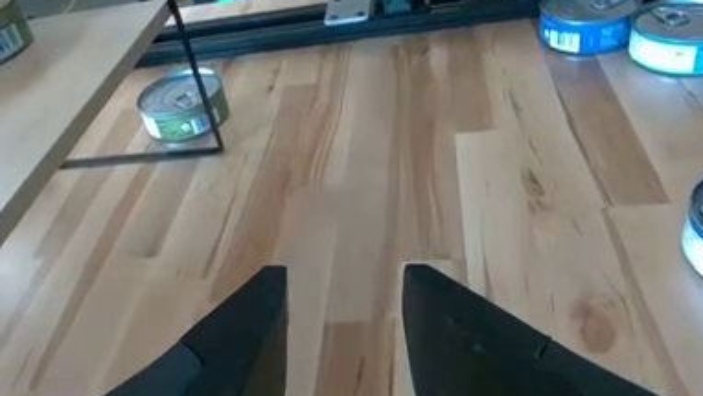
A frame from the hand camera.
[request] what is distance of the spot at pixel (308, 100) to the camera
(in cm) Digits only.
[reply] 58.4
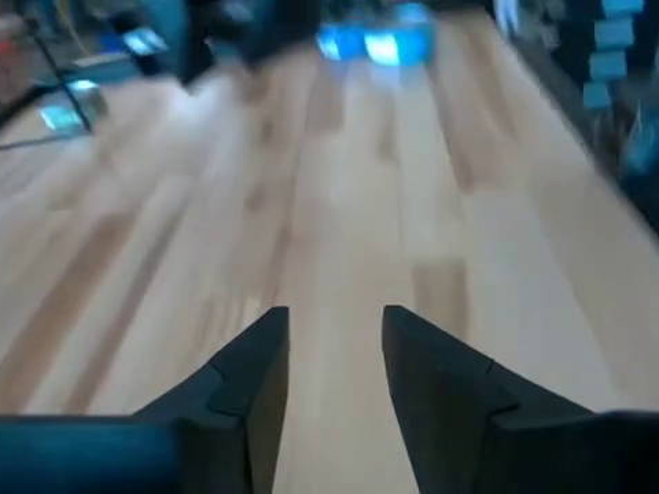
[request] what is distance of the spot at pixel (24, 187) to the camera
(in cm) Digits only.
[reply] 47.4
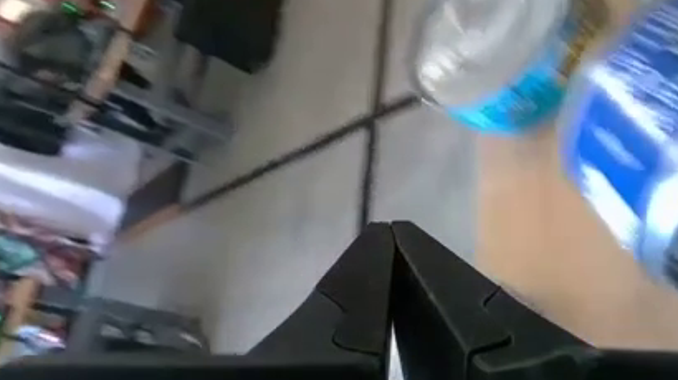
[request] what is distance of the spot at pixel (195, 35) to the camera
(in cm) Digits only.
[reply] 313.2
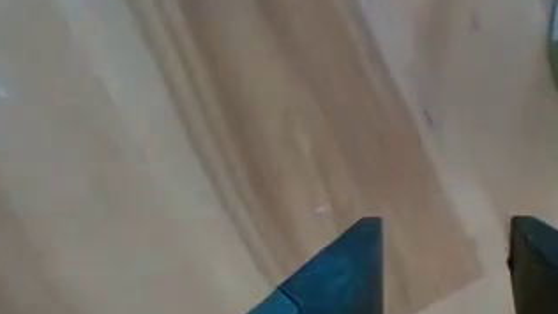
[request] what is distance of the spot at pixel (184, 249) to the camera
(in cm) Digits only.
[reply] 18.3
